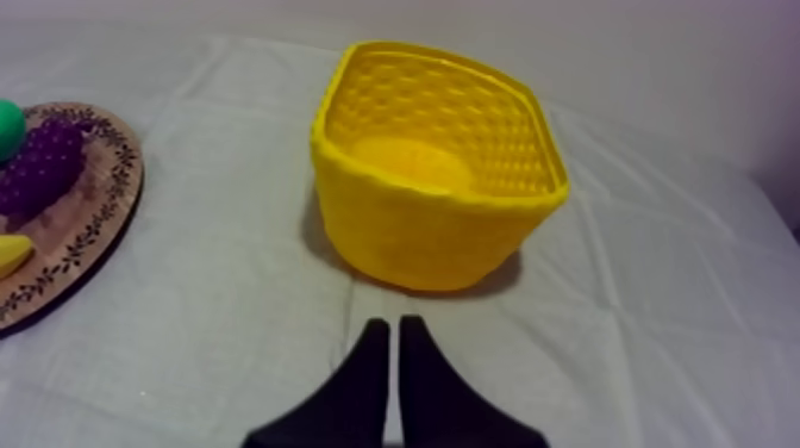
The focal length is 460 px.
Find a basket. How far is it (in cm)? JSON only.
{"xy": [429, 221], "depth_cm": 28.2}
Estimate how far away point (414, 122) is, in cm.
46.8
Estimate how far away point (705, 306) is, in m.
0.42
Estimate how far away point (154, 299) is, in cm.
28.3
